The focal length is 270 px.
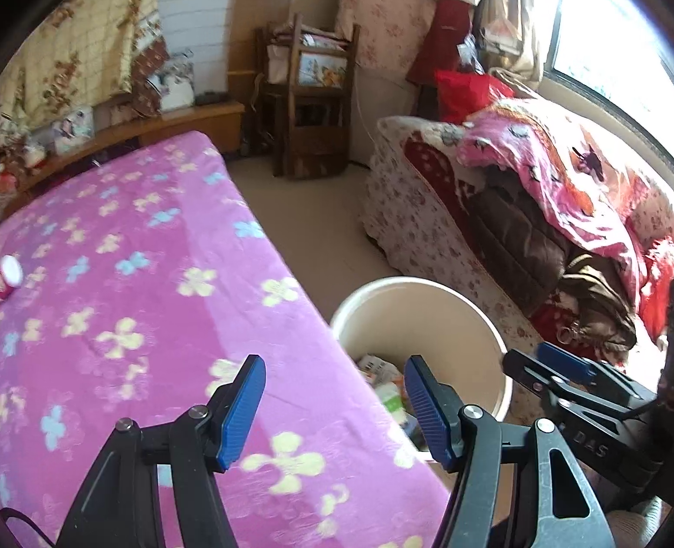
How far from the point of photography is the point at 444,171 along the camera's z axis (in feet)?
1.950

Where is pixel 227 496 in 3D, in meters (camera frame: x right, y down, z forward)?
(-0.069, 0.137, 0.112)

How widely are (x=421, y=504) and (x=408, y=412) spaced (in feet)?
1.066

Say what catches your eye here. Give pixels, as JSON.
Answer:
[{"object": "bright window", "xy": [616, 50]}]

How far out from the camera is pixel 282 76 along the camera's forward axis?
106.6cm

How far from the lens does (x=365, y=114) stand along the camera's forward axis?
4.401ft

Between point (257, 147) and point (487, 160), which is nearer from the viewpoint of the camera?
point (487, 160)

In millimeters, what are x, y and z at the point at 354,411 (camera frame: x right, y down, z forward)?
(13, 97, 171)

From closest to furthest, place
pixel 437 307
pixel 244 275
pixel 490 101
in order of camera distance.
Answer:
pixel 244 275 → pixel 437 307 → pixel 490 101

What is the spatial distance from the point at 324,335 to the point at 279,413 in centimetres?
7.6

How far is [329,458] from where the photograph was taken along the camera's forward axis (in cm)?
14.4

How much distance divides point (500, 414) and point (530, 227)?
0.405 m

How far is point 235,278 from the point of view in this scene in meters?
0.241

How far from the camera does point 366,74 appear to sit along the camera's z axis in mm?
1202

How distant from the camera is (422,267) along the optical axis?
0.797m

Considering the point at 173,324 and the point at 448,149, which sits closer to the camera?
the point at 173,324

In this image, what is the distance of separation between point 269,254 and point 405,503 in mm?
258

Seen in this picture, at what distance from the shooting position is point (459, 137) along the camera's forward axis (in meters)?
0.586
